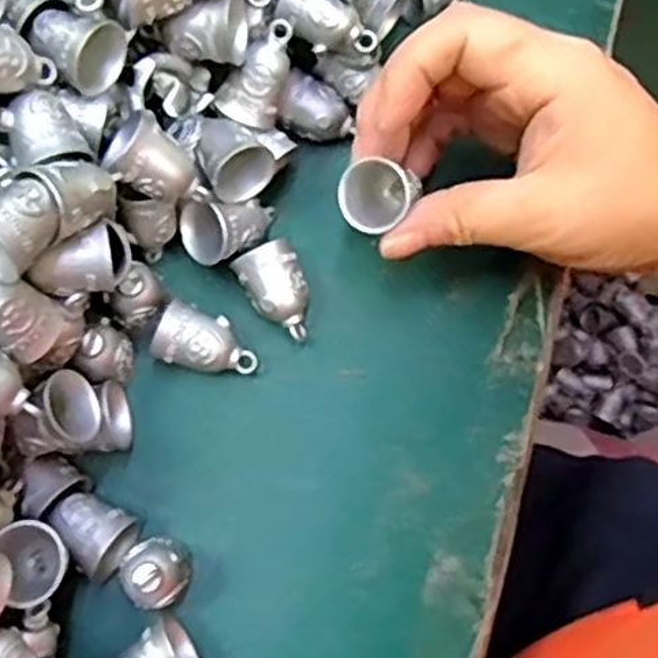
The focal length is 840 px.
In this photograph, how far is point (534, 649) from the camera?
1.189 feet

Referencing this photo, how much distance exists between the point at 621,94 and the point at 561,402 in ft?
1.834

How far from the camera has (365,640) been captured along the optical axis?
0.298 meters

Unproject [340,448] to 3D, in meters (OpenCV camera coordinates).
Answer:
(0.004, 0.044, 0.313)

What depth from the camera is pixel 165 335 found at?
11.65 inches

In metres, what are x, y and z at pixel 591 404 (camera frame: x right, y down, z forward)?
(0.239, 0.068, 0.788)

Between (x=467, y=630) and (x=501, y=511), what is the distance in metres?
0.042

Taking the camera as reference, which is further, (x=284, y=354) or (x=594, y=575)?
(x=594, y=575)

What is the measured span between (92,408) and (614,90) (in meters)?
0.196

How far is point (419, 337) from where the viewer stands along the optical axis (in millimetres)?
321

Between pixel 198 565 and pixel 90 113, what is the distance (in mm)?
161

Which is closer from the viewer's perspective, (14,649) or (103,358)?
(14,649)

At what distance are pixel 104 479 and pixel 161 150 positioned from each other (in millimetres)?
120

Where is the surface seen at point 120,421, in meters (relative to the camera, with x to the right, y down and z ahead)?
(-0.076, 0.034, 0.306)

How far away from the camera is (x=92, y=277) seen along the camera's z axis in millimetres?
260

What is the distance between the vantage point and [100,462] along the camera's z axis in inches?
11.96

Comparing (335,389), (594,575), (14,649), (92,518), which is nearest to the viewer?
(14,649)

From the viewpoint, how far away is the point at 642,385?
790 mm

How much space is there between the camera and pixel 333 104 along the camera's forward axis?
32.5 centimetres

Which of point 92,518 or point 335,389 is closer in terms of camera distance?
point 92,518

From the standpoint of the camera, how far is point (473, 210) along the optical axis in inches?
10.91

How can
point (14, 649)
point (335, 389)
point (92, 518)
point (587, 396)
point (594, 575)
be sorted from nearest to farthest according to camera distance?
point (14, 649) < point (92, 518) < point (335, 389) < point (594, 575) < point (587, 396)

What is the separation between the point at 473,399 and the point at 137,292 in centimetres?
12.9
